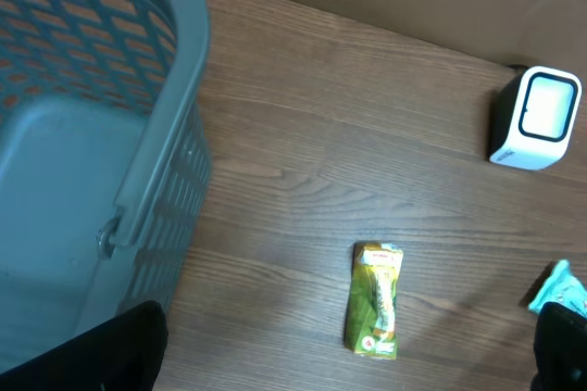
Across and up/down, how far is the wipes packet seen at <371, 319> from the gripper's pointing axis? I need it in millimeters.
right 32 mm, down 244 mm
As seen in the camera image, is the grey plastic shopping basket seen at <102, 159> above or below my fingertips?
above
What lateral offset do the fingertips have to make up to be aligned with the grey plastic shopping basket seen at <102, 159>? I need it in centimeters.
left 29.3 cm
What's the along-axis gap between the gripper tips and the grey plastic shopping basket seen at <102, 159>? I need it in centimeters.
32.9 cm
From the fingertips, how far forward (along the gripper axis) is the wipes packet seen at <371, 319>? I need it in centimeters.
24.1 cm
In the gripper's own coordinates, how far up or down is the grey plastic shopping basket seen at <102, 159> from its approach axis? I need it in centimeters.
down 7.4 cm
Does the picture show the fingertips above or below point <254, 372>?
above
